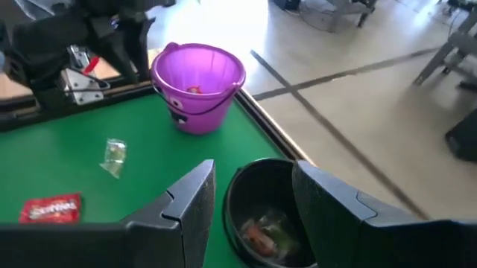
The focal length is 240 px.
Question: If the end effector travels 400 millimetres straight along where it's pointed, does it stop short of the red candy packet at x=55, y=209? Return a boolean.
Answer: False

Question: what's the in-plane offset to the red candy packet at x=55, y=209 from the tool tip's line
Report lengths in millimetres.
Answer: 280 millimetres to the left and 177 millimetres down.

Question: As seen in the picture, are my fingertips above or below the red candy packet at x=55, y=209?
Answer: Above.

